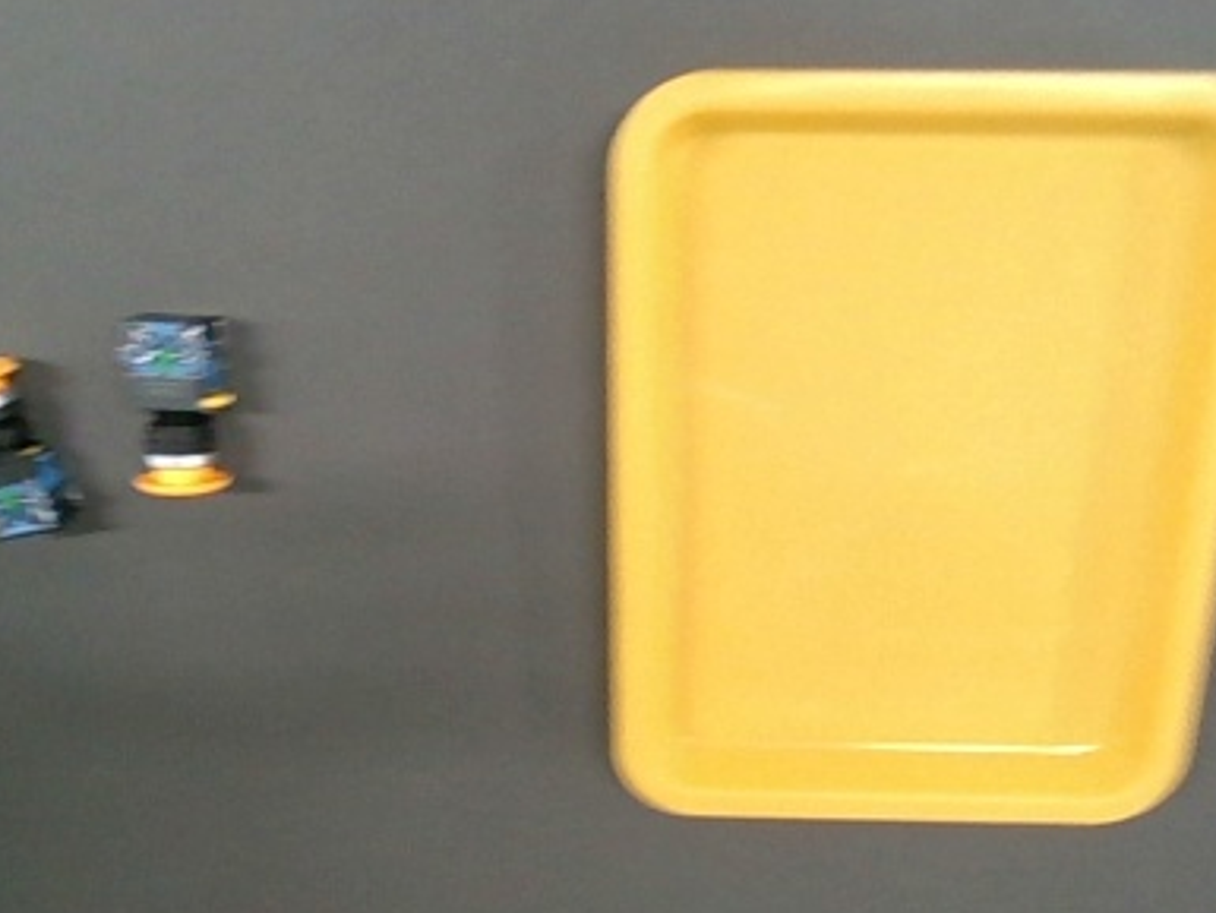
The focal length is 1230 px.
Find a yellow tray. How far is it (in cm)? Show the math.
Location: (945, 320)
Edges: (952, 74), (952, 819)
Size in the image = 819 − 74 = 745 px
Physical size ≈ 33.2 cm
Distance from the camera = focal length × physical size ÷ size in the image = 1230 × 33.2 ÷ 745 = 54.8 cm
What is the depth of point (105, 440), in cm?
56.8
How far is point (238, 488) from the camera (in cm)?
57.3
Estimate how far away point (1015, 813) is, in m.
0.583
